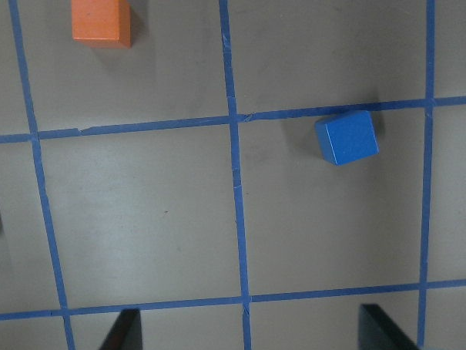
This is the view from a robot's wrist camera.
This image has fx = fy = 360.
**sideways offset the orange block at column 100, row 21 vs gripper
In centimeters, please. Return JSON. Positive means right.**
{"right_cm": -13.7}

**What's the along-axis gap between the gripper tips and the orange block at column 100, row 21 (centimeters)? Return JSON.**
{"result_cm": 22.5}

